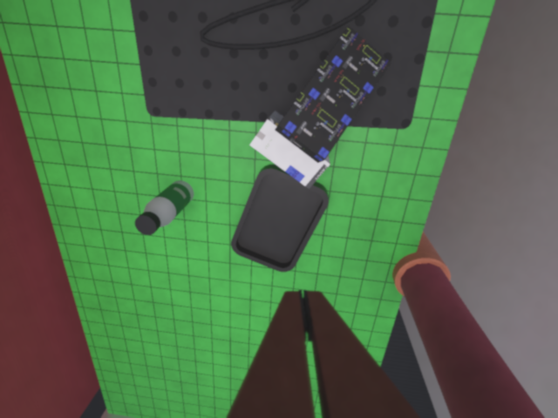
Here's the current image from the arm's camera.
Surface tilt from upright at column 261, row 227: 90 degrees
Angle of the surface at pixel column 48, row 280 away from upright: 0 degrees
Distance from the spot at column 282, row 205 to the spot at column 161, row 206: 0.186 m
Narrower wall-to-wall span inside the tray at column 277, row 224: 0.102 m
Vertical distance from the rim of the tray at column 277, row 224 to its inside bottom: 0.015 m
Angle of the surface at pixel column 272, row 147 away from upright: 90 degrees
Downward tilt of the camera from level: 64 degrees
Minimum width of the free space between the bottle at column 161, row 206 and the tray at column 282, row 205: 0.089 m
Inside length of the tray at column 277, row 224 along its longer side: 0.156 m
